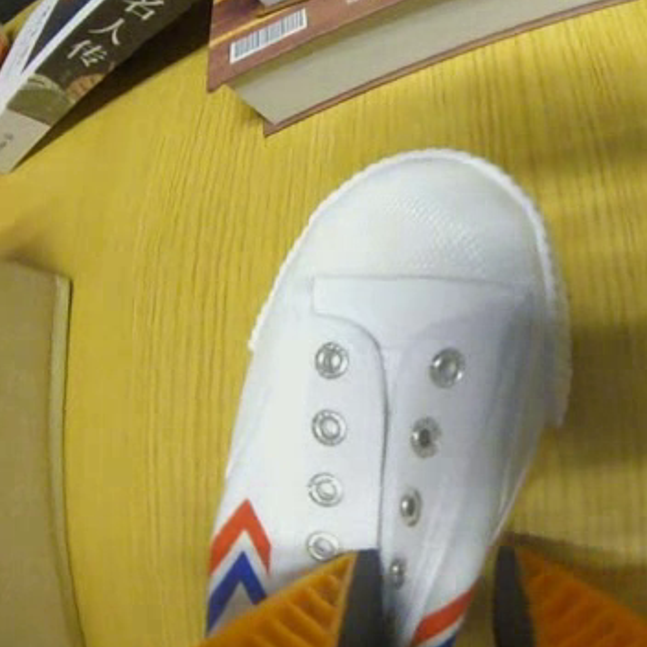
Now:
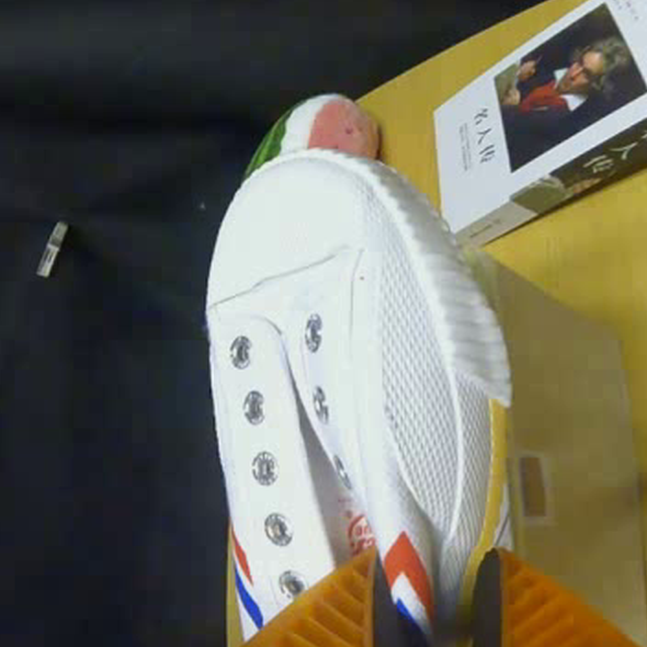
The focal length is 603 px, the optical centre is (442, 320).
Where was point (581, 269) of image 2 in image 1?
[76, 197]
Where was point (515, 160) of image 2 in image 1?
[29, 60]
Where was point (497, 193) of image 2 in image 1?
[2, 102]
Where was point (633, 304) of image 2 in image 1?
[99, 243]
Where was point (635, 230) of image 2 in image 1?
[132, 143]
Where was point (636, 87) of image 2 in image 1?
out of view
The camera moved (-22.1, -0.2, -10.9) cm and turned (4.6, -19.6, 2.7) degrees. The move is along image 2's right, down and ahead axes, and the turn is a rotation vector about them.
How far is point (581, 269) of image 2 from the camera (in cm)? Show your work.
Match in image 1: (76, 197)
Lens distortion: too large to triangulate
Estimated depth ≈ 48.0 cm
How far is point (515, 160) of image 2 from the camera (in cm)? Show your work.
Match in image 1: (29, 60)
Lens distortion: too large to triangulate
Estimated depth ≈ 48.5 cm
